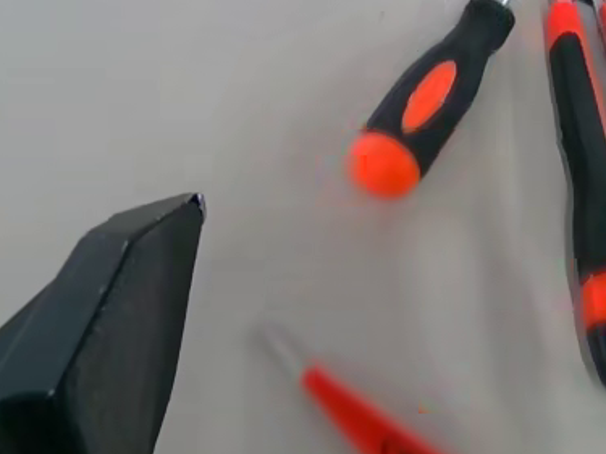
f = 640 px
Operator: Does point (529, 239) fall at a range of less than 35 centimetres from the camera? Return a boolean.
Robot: true
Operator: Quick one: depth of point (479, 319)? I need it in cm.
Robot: 17.8 centimetres
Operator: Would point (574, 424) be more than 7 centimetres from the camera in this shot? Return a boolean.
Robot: true
